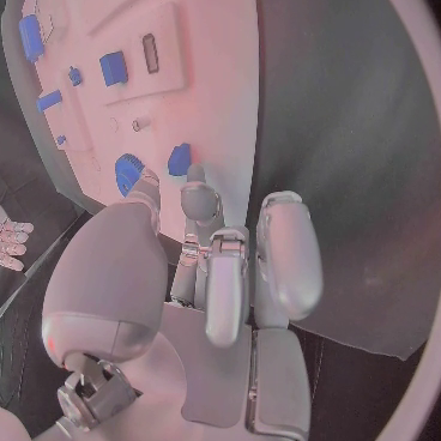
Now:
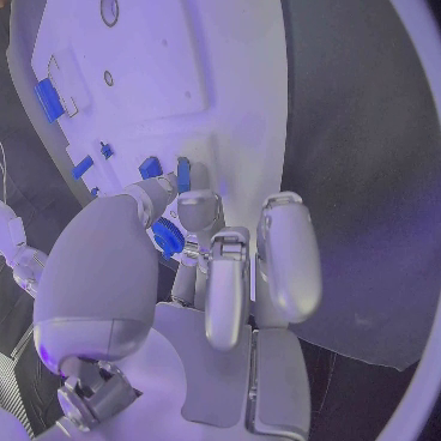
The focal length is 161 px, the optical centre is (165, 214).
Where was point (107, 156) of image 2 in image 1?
[74, 83]
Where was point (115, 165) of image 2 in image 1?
[82, 97]
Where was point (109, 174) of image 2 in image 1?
[76, 110]
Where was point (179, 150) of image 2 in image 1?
[144, 30]
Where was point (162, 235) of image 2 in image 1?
[124, 173]
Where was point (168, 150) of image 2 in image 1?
[133, 37]
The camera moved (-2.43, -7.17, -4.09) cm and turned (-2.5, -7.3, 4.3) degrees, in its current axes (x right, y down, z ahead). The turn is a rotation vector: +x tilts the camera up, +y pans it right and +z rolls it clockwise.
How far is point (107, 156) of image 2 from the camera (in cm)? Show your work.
Same point in image 1: (74, 83)
Lens distortion: too large to triangulate
Depth ≈ 21.3 cm
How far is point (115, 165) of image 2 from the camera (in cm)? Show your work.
Same point in image 1: (82, 97)
Lens distortion: too large to triangulate
Depth ≈ 23.4 cm
